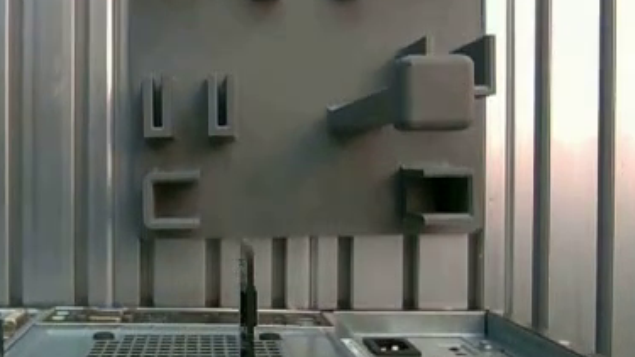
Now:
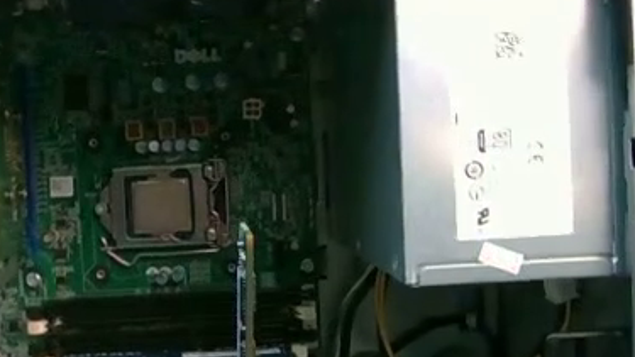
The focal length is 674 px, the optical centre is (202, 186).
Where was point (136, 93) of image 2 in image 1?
out of view
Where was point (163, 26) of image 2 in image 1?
hidden
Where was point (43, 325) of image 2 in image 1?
out of view
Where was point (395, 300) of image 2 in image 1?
out of view
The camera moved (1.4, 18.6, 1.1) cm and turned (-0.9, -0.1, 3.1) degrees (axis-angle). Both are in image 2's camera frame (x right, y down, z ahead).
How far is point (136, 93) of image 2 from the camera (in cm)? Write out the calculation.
Same point in image 1: out of view, so can't triangulate
Depth by eye ≈ 38.3 cm
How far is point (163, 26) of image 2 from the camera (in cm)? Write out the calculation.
Same point in image 1: hidden, so can't triangulate
Depth by eye ≈ 38.3 cm
